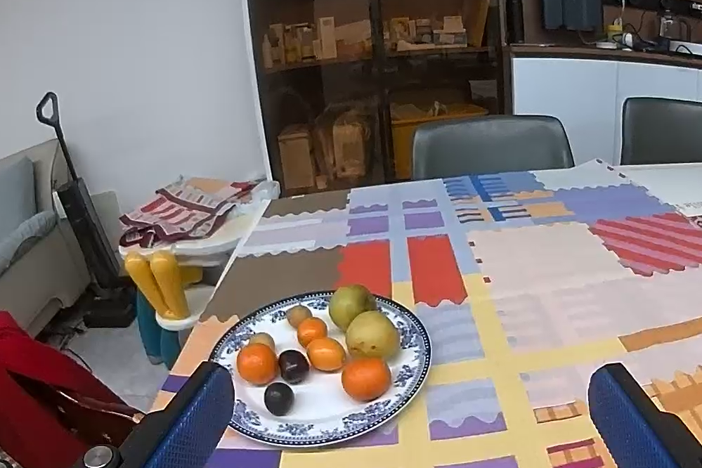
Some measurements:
(1) Teleop here, how wide is the small orange tangerine at (367, 376) so I can set the jaws, in mm?
Solution: 40
(2) The small orange tangerine at (367, 376) and the plate at (324, 414): distance, in mm?
Solution: 51
